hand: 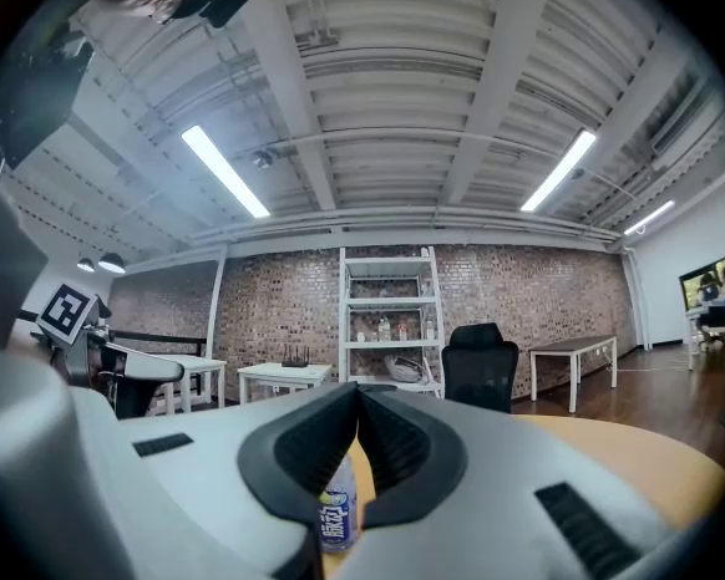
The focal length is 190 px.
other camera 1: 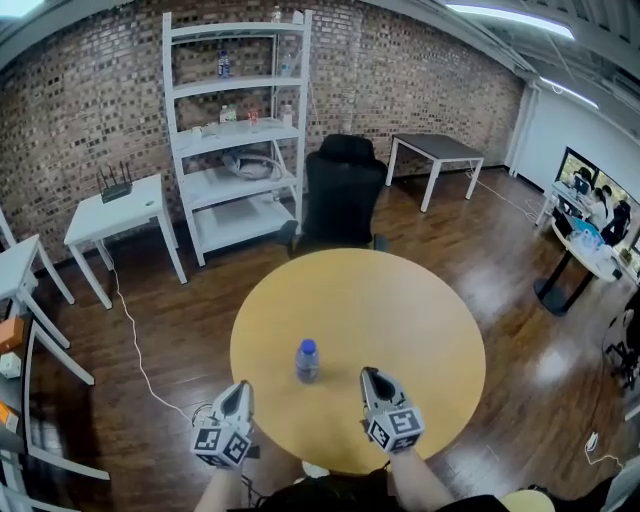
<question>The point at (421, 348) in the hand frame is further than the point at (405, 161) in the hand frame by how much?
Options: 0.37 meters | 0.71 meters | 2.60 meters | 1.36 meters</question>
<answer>0.37 meters</answer>
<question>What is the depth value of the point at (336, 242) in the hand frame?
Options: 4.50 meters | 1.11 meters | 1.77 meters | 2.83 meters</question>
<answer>2.83 meters</answer>
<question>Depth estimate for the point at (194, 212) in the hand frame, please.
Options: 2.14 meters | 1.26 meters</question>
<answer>2.14 meters</answer>
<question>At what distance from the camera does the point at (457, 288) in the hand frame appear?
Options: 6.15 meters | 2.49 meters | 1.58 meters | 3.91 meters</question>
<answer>2.49 meters</answer>
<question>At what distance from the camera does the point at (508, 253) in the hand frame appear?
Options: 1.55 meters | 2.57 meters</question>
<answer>2.57 meters</answer>
